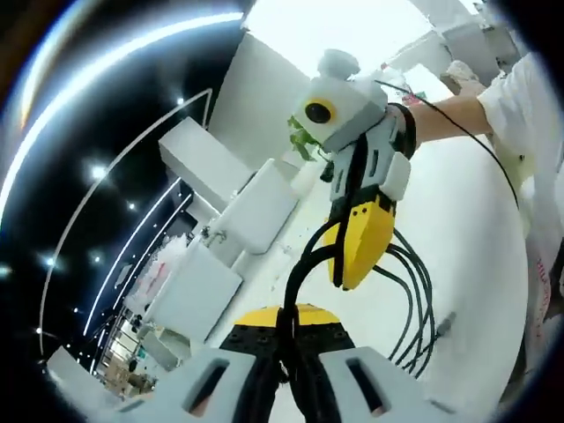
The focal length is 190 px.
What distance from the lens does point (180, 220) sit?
3610 millimetres

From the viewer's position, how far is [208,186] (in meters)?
2.705

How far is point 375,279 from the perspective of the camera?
29.1 cm

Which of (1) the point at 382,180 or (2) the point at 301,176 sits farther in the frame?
(2) the point at 301,176

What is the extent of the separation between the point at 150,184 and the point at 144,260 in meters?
2.605

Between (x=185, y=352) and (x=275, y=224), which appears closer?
(x=275, y=224)

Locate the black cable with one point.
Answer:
(407, 291)

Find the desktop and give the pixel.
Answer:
(466, 238)

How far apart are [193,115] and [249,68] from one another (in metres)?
1.628

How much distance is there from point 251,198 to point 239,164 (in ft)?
8.297

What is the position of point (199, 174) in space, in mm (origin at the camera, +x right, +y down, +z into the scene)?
(-1415, -650, 2660)

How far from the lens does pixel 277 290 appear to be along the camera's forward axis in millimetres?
515

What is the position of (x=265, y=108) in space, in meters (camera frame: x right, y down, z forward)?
(-0.401, -1.842, 2.836)

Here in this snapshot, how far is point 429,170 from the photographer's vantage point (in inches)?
13.17

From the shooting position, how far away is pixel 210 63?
2.096 meters

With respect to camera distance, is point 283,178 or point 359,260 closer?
point 359,260

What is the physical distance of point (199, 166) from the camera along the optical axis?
8.778 ft

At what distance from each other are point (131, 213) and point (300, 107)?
17.021 feet

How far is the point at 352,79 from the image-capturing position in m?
0.121
